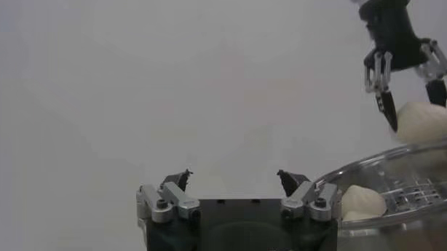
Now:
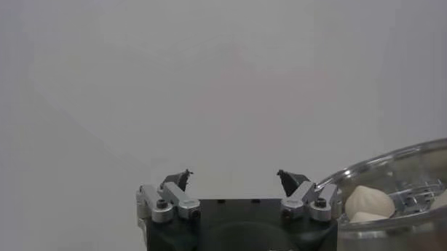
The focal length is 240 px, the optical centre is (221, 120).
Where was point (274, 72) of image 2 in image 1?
[270, 72]
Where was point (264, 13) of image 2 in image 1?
[260, 14]
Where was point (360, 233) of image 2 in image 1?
[351, 232]
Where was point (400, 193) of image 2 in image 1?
[392, 192]
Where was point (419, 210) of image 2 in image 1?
[410, 209]
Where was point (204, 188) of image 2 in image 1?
[200, 188]
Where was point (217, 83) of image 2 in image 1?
[213, 83]
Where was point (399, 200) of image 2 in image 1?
[390, 199]
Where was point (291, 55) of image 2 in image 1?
[286, 56]
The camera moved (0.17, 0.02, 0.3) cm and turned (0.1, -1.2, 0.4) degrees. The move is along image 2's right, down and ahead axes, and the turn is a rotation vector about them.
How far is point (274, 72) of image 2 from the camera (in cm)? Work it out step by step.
In image 1: (270, 72)
Lens distortion: small
With the camera's turn undone = (270, 72) rotated by (-0.1, 1.2, -0.4) degrees = (275, 72)
Shift in x = 275 - 274 = 1 px, too small to triangulate
Estimated depth ≈ 66.7 cm
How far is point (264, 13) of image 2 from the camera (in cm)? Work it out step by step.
In image 1: (260, 14)
Lens distortion: small
With the camera's turn undone = (260, 14) rotated by (-0.1, 1.2, -0.4) degrees = (264, 14)
Shift in y = 14 - 13 = 1 px, too small to triangulate
Estimated depth ≈ 68.6 cm
